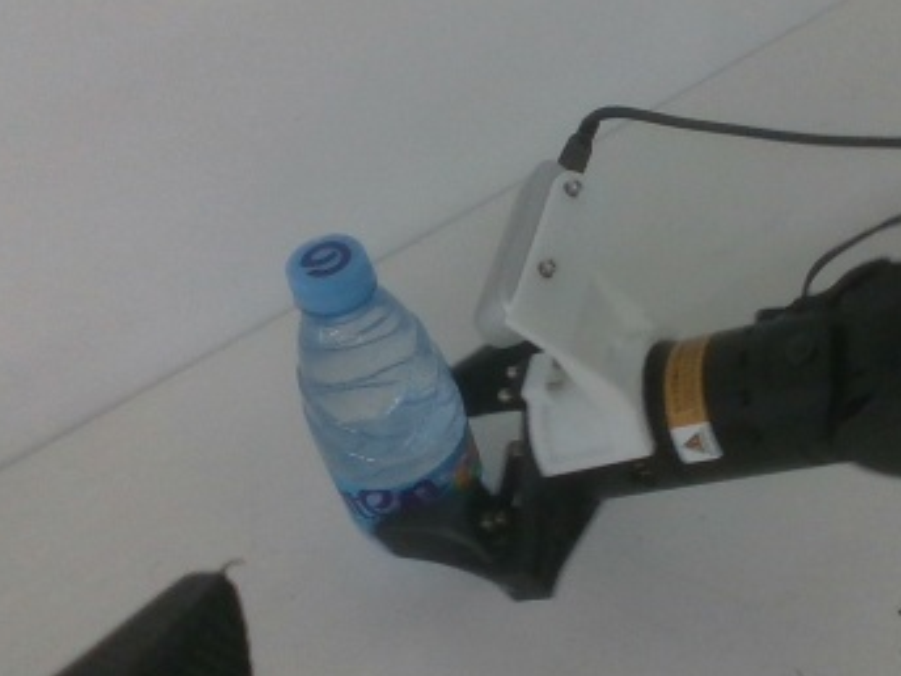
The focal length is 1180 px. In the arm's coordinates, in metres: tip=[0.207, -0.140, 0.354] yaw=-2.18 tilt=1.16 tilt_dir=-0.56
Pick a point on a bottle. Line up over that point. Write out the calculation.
Bottle: at (375, 404)
Going straight down, the gripper lands: below the image
Offset right in the image ≈ -0.116 m
Offset up in the image ≈ 0.258 m
Image right, in the arm's axes = (cos(yaw), sin(yaw)) = (cos(-2.18), sin(-2.18)) = (-0.572, -0.820)
Image up, in the arm's axes = (-sin(yaw), cos(yaw)) = (0.820, -0.572)
Move = offset right × image right + offset up × image up = -0.116 × (-0.572, -0.820) + 0.258 × (0.820, -0.572) = (0.278, -0.052) m
Goal = tip + move = (0.207, -0.140) + (0.278, -0.052) = (0.485, -0.192) m
Distance to move = √(0.278² + (-0.052)²) = 0.283 m
Lined up before the move (within 0.02 m)? 0.283 ≥ 0.02, so no
